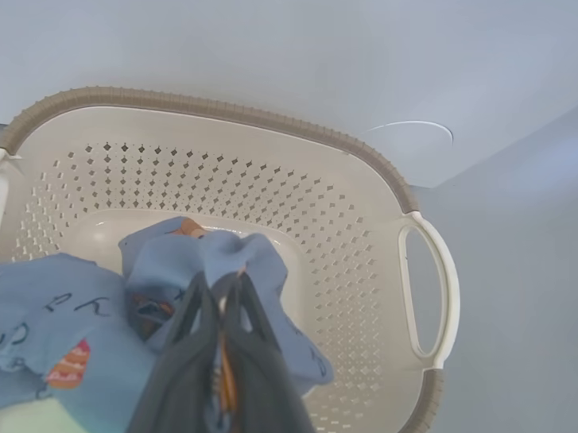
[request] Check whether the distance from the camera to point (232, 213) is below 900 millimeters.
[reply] yes
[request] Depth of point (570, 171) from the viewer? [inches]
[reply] The camera is 25.5 inches from point (570, 171).
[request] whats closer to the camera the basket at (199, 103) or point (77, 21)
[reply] Point (77, 21) is the nearer one.
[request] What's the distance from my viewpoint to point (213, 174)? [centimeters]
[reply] 31.1 centimeters or so.
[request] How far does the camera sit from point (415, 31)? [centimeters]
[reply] I'd estimate 24.1 centimeters.
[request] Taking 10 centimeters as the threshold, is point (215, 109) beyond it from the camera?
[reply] yes
